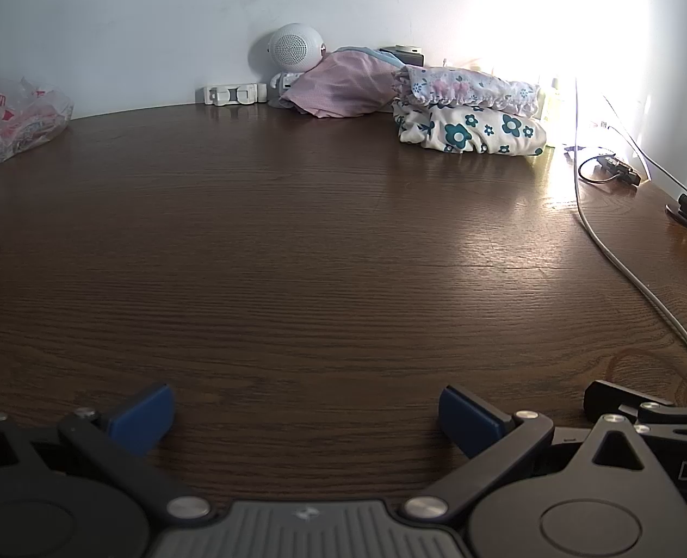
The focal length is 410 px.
Q: Is the spot at (453, 167) further away from the camera than the spot at (115, 322)?
A: yes
Q: What's the distance between the spot at (72, 343) and the spot at (336, 413)? [metres] Digits only.
A: 0.135
Q: What's the camera depth reading for the spot at (72, 343)? [metres] Digits only.
A: 0.168
Q: Distance from the spot at (221, 489) to the spot at (398, 271)? [metres] Digits only.
A: 0.155
Q: Please report the distance between the lens and the spot at (282, 48). [metres] Digits only.
A: 0.528
Q: Which one is more in the foreground, the spot at (398, 271) or the spot at (221, 489)?
A: spot at (221, 489)
Q: How far apart, point to point, are the spot at (453, 167) and the spot at (115, 322)? [metres] Digits only.
A: 0.340
Q: How far does the spot at (336, 413) lie from the point of view of this shot? [metres] Digits only.
A: 0.154
